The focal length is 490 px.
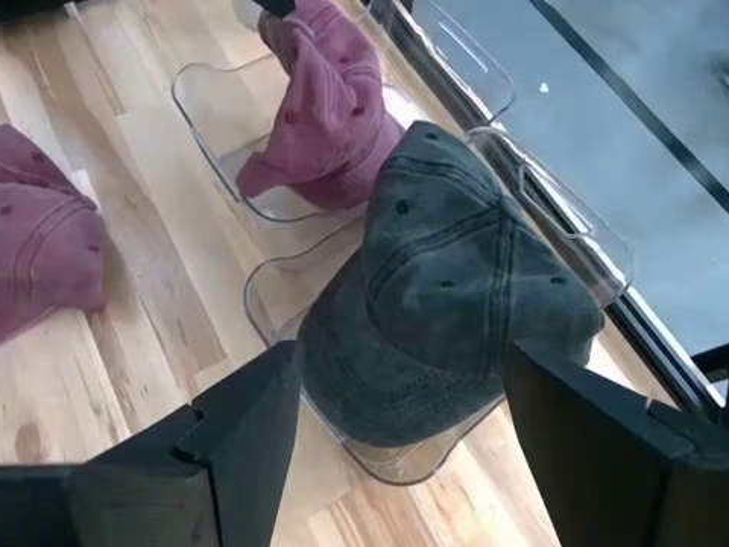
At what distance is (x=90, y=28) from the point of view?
0.53 meters

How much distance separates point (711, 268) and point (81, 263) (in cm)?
172.5

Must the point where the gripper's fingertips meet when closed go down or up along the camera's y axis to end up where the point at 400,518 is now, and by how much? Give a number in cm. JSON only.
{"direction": "down", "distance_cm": 16.5}

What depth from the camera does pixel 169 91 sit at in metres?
0.51

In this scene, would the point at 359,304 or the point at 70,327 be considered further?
the point at 70,327

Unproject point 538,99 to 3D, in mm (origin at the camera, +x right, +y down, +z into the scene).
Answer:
(618, -618, 1740)

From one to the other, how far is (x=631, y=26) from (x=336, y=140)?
7.167ft

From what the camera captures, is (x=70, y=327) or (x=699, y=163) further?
(x=699, y=163)

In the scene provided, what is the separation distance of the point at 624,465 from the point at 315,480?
0.34 m

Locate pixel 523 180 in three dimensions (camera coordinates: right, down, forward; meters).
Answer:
(0.157, -0.093, 0.487)

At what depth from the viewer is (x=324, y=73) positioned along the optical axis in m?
0.32

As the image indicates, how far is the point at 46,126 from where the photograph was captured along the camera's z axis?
0.47 meters

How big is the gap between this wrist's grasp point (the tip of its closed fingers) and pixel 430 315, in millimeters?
187

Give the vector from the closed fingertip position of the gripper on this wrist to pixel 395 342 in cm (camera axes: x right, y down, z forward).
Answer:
(0.9, 2.6, 20.8)

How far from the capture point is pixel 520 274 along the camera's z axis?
30.5cm

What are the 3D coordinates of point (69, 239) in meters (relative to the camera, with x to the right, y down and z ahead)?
(-0.220, -0.025, 0.364)

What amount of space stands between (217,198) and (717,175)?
72.60 inches

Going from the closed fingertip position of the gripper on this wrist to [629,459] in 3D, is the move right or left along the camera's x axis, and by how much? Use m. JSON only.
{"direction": "right", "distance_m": 0.025}

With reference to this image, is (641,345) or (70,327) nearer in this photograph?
(70,327)

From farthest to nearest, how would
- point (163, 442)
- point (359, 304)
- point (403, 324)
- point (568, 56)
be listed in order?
1. point (568, 56)
2. point (359, 304)
3. point (403, 324)
4. point (163, 442)

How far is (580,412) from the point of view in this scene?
0.08 metres

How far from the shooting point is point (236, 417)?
69mm

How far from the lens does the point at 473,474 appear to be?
0.39 metres

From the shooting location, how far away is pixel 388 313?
1.019 feet

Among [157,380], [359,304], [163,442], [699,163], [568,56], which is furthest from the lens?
[568,56]

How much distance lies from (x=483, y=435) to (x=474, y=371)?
12.4cm

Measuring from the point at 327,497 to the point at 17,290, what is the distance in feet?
0.91
